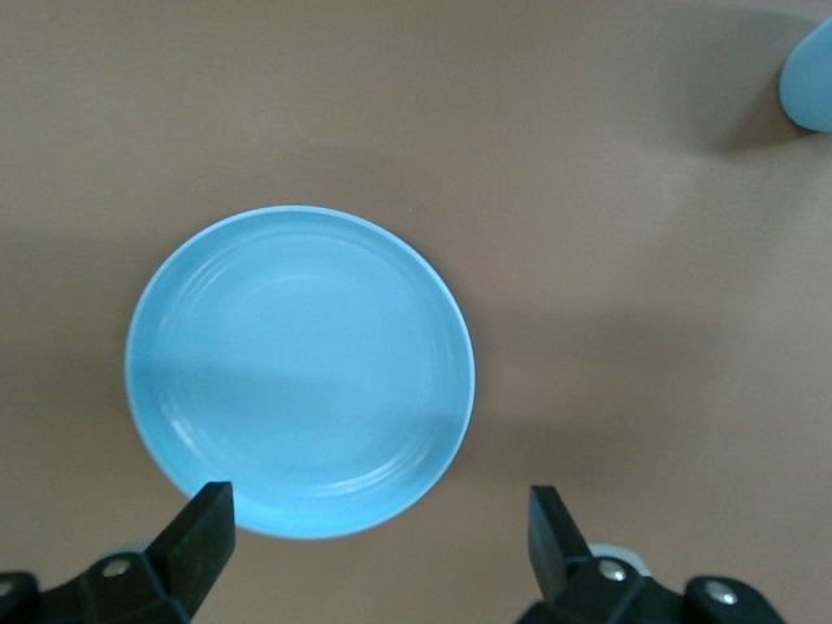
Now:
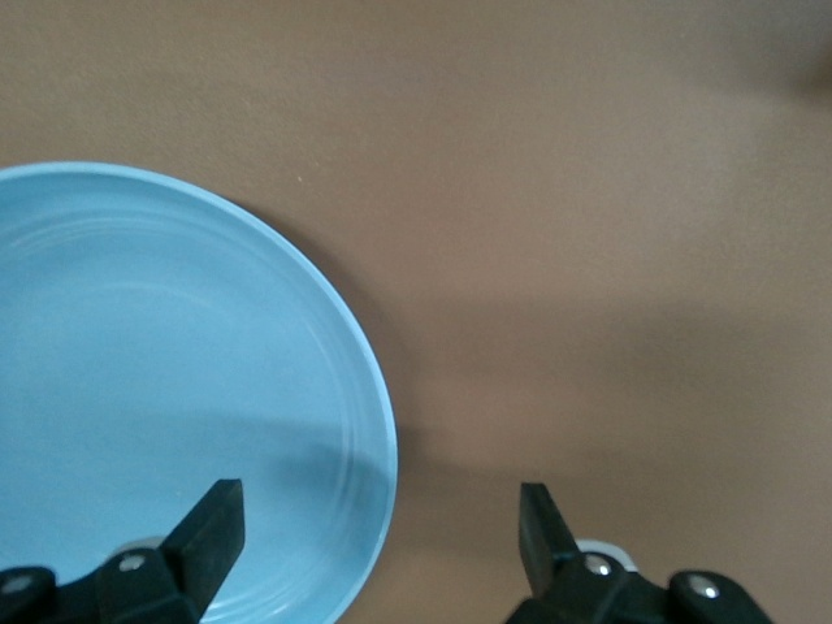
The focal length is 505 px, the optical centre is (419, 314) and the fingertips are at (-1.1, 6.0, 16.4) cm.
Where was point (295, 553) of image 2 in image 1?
[391, 460]
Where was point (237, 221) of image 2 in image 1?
[375, 235]
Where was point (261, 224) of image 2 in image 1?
[392, 236]
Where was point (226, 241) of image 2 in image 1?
[367, 248]
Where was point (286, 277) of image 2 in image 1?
[404, 270]
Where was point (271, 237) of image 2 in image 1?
[398, 244]
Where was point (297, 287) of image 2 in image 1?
[411, 277]
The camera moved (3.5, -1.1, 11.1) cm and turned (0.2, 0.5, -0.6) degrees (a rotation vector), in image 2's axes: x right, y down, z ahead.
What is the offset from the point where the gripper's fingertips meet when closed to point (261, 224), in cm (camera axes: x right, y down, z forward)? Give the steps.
In image 1: (392, 236)
Lens distortion: small
Without the rotation = (392, 236) rotated by (-0.2, -0.5, 0.6) degrees = (388, 237)
Shift in x = 388 - 261 = 127 px
Pixels from centre = 388 - 419 = -31 px
Depth = (focal length * move right - pixels from centre * move ahead) / shift = (505 * 3.5 - (-31) * 11.1) / 127 = (1767.5 - (-344.1)) / 127 = 2111.6 / 127 = 16.6 cm
Right of the camera = (x - centre x) * depth / focal length = (261 - 419) * 16.6 / 505 = -5.2 cm
Down from the camera = (y - centre y) * depth / focal length = (224 - 314) * 16.6 / 505 = -3.0 cm
Offset = (right, down, depth) - fingertips = (-5.2, -3.0, 16.6) - (-1.1, 6.0, 16.4) = (-4.1, -9.0, 0.2) cm
Would closing now pinch that exact spot? no
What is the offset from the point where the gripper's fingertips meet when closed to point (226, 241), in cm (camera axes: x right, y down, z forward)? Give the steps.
In image 1: (367, 248)
Lens distortion: small
Without the rotation = (367, 248) rotated by (-0.2, -0.5, 0.6) degrees = (363, 249)
Shift in x = 363 - 226 = 137 px
Pixels from centre = 363 - 419 = -56 px
Depth = (focal length * move right - pixels from centre * move ahead) / shift = (505 * 3.5 - (-56) * 11.1) / 137 = (1767.5 - (-621.6)) / 137 = 2389.1 / 137 = 17.4 cm
Right of the camera = (x - centre x) * depth / focal length = (226 - 419) * 17.4 / 505 = -6.6 cm
Down from the camera = (y - centre y) * depth / focal length = (241 - 314) * 17.4 / 505 = -2.5 cm
Offset = (right, down, depth) - fingertips = (-6.6, -2.5, 17.4) - (-1.1, 6.0, 16.4) = (-5.5, -8.5, 1.0) cm
Would closing now pinch that exact spot? no
